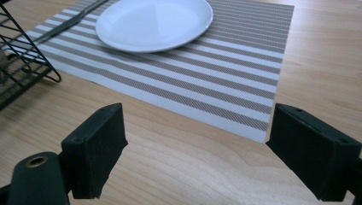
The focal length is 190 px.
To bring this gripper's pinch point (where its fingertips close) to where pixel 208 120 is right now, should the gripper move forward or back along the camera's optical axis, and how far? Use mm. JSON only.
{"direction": "forward", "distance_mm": 91}

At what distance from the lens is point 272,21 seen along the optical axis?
1.027ft

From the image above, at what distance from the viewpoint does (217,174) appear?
0.553 ft

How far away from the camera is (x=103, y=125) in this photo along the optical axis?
0.075m

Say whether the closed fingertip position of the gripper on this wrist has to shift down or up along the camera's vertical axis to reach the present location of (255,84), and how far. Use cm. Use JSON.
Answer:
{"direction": "up", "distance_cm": 2.9}

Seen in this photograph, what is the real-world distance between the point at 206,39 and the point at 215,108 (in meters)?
0.136

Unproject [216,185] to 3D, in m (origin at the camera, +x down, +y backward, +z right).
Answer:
(0.073, -0.163, 0.032)

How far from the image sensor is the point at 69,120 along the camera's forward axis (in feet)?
0.717

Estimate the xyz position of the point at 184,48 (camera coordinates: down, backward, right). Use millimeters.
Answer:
(-81, -284, 6)

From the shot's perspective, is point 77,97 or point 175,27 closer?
point 77,97

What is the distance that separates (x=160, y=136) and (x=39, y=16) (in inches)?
15.97

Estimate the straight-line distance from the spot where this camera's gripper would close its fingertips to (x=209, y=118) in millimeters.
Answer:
96

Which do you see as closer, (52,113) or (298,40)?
(52,113)

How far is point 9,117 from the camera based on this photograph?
22.8 cm

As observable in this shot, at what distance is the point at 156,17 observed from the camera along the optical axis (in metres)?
0.341

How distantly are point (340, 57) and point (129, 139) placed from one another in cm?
29.3

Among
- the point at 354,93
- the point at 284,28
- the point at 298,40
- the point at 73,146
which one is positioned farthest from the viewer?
the point at 284,28

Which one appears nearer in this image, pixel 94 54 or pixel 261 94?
pixel 261 94

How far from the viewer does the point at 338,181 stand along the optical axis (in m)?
0.065

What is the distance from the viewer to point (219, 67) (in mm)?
254

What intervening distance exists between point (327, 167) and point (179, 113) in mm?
157

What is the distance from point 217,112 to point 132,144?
99 millimetres

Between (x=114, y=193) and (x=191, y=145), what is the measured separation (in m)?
0.083

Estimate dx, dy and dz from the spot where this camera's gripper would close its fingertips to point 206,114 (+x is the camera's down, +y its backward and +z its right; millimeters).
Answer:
(8, -96, 20)

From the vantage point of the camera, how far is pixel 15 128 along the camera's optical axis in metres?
0.217

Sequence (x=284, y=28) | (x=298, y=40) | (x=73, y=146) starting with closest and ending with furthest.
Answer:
(x=73, y=146) → (x=298, y=40) → (x=284, y=28)

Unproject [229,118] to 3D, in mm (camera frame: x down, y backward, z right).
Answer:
(18, -203, 54)
